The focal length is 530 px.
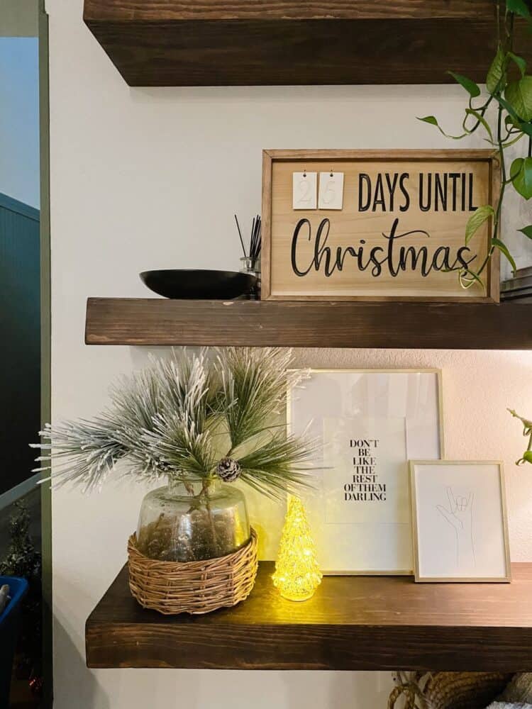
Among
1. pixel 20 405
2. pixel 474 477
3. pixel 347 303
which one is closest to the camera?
pixel 347 303

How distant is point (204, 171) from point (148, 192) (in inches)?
4.2

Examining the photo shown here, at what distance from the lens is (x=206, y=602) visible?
75 centimetres

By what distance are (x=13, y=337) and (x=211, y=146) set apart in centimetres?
54

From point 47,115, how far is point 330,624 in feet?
3.13

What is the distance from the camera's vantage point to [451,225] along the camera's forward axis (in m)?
0.80

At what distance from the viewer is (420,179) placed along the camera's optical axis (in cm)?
80

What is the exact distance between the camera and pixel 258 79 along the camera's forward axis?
920 mm

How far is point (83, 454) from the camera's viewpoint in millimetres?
774

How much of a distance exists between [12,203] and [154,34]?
46 cm

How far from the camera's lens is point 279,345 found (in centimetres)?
74

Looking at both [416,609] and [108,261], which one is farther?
[108,261]

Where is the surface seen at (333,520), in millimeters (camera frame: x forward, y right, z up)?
(908, 115, -283)

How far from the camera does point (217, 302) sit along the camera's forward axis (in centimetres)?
74

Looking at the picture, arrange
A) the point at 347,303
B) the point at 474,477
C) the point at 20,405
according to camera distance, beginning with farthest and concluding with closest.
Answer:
the point at 20,405
the point at 474,477
the point at 347,303

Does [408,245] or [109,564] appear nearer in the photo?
[408,245]

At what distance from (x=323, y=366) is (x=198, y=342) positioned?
303mm

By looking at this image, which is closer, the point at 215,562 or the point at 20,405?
the point at 215,562

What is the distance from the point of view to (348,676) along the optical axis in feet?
3.22

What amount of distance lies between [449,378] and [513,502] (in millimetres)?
255

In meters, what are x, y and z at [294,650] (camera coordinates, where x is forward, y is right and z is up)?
(0.73, 0.04, -0.40)

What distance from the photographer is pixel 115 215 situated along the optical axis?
0.95m

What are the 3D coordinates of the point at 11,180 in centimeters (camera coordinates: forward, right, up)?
(105, -50, 34)
